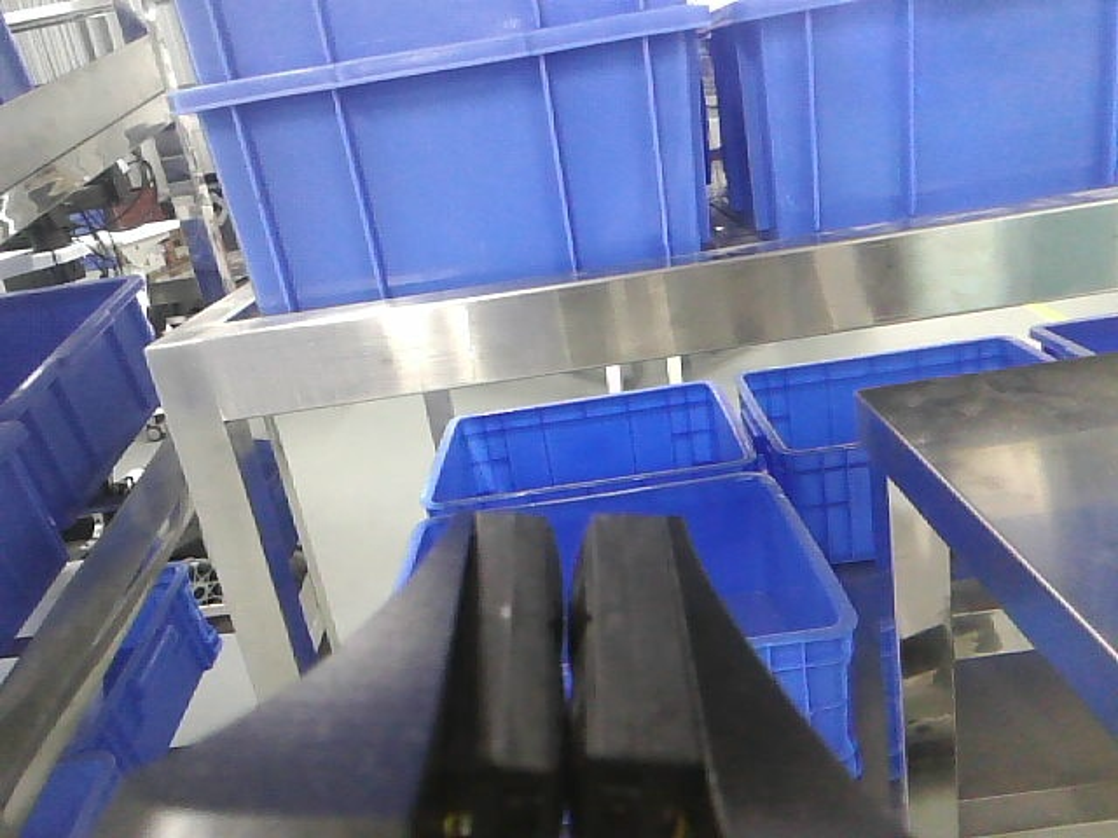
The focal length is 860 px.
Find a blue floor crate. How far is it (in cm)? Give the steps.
Location: (641, 437)
Edge pixels: (434, 469), (738, 424)
Apparent size = √((738 - 434)² + (469 - 424)²) = 307 px
Physical size ≈ 43.5 cm
Depth = focal length × physical size / apparent size = 860 × 43.5 / 307 = 121.9 cm
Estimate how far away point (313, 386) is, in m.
0.57
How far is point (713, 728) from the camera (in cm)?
7.4
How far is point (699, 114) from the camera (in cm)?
57.3
